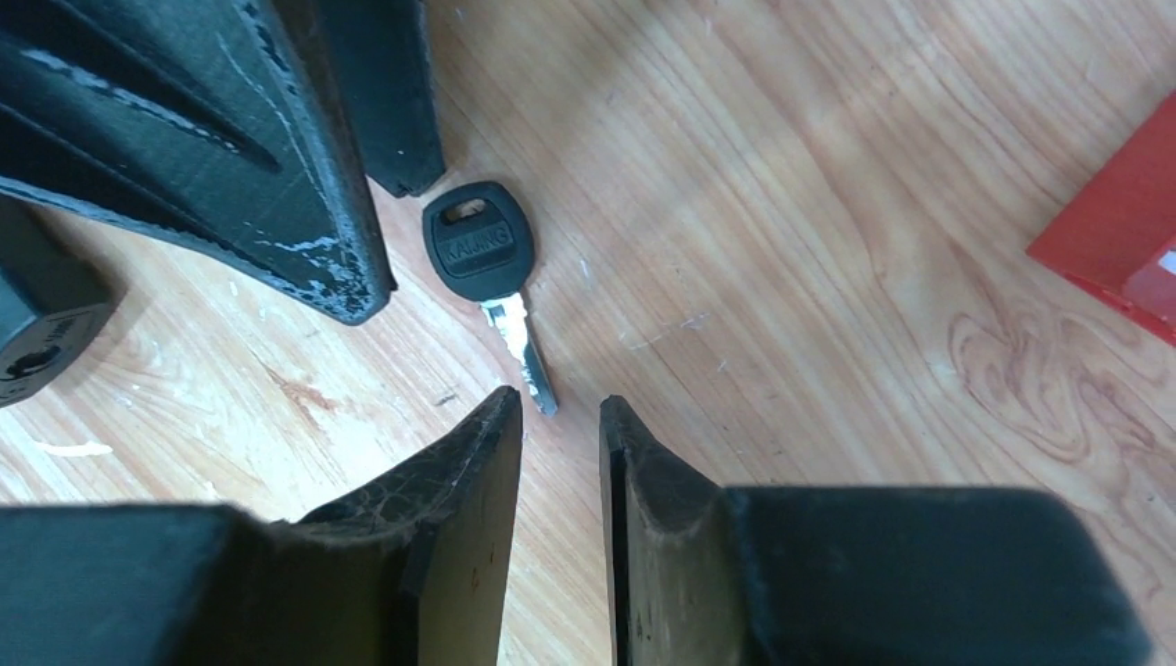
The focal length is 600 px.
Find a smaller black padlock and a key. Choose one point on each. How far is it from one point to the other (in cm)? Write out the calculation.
Smaller black padlock: at (54, 292), depth ≈ 16.2 cm
Key: at (479, 242), depth ≈ 14.6 cm
Difference across the image ≈ 12.0 cm
Depth difference = 16.2 - 14.6 = 1.6 cm
Total distance = √(difference across the image² + depth difference²) = √(12.0² + 1.6²) = 12.1 cm
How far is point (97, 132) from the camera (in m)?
0.085
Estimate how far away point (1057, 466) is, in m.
0.140
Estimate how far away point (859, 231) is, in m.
0.133
